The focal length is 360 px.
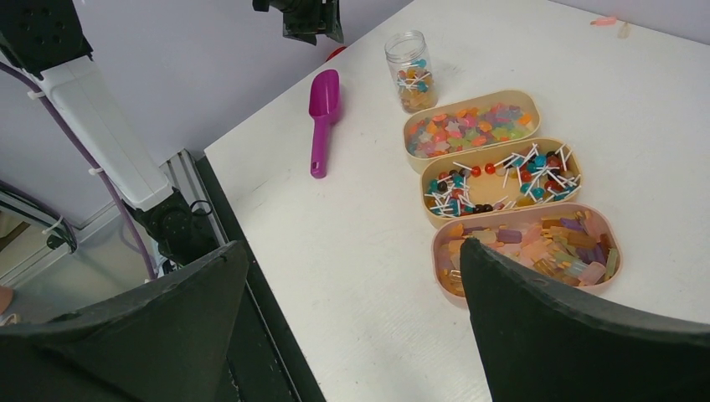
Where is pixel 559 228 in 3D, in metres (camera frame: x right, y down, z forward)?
(0.232, 0.027, 0.409)

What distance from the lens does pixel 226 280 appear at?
12.4cm

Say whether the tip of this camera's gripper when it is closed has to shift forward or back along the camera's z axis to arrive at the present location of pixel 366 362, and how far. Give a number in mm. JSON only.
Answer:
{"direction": "forward", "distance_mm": 276}

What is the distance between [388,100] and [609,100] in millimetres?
342

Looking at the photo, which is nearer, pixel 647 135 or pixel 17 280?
pixel 647 135

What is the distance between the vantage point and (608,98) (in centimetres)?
51.4

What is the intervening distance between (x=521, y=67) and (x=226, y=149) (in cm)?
57.9

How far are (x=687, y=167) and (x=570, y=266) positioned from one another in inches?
7.96

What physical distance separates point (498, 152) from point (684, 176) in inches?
8.20

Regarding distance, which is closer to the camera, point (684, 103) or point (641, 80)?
point (684, 103)

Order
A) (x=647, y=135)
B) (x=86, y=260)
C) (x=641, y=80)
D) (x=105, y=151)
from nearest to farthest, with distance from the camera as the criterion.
(x=105, y=151)
(x=647, y=135)
(x=641, y=80)
(x=86, y=260)

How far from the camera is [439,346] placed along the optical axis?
16.11 inches

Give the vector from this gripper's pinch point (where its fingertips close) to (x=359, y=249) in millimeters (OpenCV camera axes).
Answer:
(7, 46, 364)

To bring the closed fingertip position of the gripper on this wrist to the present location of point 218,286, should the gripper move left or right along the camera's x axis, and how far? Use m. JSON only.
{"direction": "left", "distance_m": 0.043}

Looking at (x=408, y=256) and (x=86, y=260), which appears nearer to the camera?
(x=408, y=256)

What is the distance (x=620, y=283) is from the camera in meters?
0.383

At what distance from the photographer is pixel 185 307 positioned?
0.094 metres

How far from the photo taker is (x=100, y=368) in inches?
2.46

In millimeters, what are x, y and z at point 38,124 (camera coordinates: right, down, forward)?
(-565, -142, 636)

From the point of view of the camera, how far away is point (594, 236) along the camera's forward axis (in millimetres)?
390

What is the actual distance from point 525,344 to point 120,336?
9.3cm

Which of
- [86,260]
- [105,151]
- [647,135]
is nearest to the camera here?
[105,151]

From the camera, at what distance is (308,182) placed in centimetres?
62.1

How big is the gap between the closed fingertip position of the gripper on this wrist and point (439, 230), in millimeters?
309

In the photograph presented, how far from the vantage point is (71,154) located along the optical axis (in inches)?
27.25

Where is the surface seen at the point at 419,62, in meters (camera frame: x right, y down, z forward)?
(0.098, -0.220, 0.558)

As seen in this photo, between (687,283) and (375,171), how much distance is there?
39.9 cm
